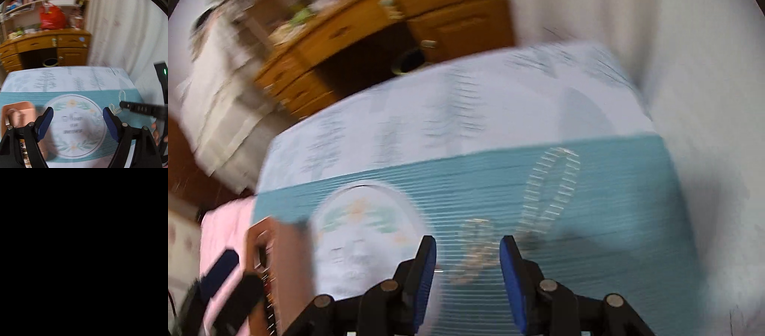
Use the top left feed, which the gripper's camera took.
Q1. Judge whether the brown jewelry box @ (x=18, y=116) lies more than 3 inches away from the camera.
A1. Yes.

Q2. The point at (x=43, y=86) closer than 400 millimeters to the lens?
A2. Yes.

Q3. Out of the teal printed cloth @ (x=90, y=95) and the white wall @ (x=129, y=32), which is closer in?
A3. The teal printed cloth.

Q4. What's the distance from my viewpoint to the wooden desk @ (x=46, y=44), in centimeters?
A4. The depth is 68.9 centimeters.

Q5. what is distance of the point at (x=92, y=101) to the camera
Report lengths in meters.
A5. Looks like 0.262 meters.

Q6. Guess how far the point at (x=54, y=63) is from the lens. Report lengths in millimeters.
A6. Close to 1102 millimeters.

